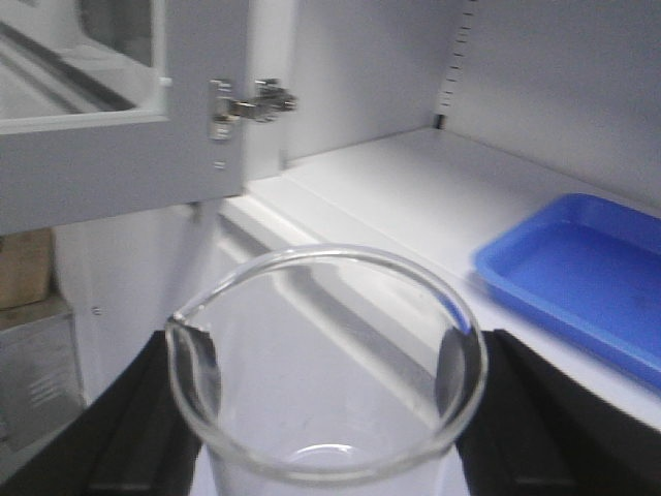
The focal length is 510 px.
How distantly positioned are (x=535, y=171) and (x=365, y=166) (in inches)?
9.86

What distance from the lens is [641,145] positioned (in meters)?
0.66

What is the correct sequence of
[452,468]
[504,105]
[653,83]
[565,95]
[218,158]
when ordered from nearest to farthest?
1. [452,468]
2. [218,158]
3. [653,83]
4. [565,95]
5. [504,105]

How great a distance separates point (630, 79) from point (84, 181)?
0.65 metres

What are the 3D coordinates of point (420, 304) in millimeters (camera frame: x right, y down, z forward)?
(21, 17, 118)

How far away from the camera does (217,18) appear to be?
465 mm

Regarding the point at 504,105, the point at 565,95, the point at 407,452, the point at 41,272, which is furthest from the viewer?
the point at 41,272

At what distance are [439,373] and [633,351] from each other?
316 mm

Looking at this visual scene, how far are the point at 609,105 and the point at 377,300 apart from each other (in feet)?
2.21

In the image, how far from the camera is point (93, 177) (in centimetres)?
46.9

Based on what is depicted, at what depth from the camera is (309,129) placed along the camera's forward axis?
0.66 m

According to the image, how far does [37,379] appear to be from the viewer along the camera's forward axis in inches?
50.10

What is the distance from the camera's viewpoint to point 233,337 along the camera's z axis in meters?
0.13

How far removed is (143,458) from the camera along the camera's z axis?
76 mm

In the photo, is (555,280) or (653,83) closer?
(555,280)

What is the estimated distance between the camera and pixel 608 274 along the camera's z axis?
19.70 inches

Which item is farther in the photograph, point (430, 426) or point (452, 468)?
point (452, 468)

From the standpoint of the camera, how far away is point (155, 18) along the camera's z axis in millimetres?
443

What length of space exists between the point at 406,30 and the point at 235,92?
1.011ft

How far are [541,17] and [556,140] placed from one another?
169 millimetres

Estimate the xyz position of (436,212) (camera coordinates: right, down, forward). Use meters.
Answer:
(0.121, -0.024, 0.580)

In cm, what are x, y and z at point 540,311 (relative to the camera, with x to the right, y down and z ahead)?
(16.4, 6.2, 40.0)

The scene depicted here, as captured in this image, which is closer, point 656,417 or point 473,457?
point 473,457
